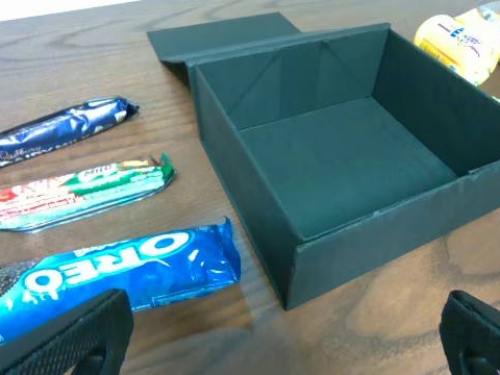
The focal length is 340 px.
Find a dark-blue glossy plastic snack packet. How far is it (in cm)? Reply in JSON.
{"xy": [63, 128], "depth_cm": 29.2}
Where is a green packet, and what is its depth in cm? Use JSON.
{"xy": [48, 202], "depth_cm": 23.7}
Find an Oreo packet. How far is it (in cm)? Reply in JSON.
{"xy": [171, 266], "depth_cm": 19.7}
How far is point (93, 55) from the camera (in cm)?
41.0
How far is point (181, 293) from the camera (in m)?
0.20
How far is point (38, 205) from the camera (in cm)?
23.5
